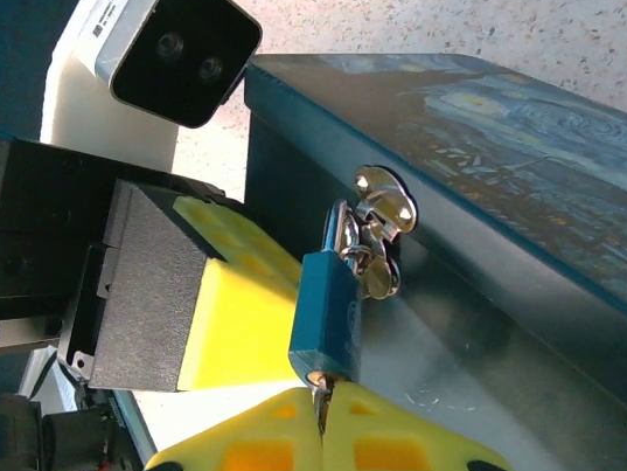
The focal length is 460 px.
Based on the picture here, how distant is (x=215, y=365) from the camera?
0.366 feet

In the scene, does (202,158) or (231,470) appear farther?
(202,158)

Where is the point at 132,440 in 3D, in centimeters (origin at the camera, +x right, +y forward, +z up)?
(-18.9, 47.2, -21.4)

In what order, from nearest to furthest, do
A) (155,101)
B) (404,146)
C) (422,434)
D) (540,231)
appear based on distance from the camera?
(422,434), (540,231), (404,146), (155,101)

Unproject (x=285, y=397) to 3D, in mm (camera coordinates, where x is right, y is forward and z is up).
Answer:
(-5, 84, -30)

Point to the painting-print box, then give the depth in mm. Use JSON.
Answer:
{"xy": [501, 154], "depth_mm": 124}

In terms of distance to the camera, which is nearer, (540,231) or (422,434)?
(422,434)

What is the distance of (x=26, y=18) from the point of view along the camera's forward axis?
54.5cm

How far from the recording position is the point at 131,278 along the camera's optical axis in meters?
0.122

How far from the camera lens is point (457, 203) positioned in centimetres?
9.8

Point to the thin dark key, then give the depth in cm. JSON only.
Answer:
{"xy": [322, 393], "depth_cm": 8.6}

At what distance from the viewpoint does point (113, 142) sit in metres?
0.150

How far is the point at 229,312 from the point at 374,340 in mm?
46

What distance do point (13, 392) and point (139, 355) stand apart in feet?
2.682

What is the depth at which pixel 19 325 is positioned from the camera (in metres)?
0.136

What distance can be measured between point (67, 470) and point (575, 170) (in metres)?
0.520

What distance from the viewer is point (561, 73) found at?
0.732 feet

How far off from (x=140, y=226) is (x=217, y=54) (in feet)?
0.207

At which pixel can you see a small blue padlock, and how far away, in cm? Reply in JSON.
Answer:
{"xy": [326, 312], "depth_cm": 9.3}

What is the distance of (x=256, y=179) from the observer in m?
0.170
